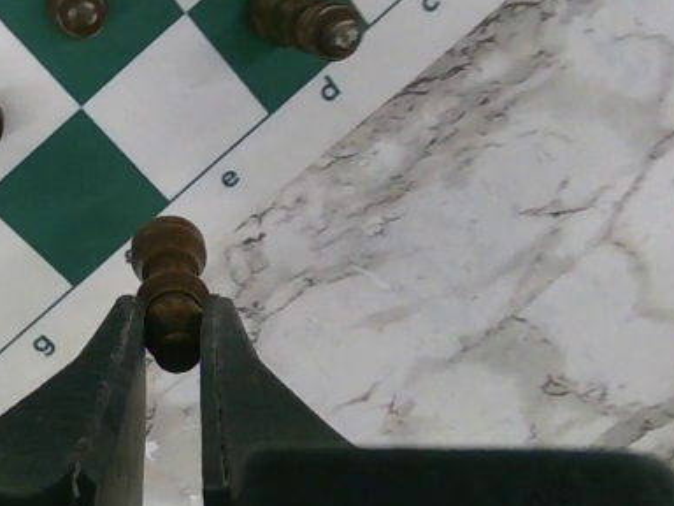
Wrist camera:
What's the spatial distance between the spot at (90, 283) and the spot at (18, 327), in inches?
1.0 in

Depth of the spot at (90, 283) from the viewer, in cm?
21.2 cm

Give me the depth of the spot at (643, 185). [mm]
270 mm

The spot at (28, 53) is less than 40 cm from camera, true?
yes

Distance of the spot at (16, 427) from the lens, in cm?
8.0 cm

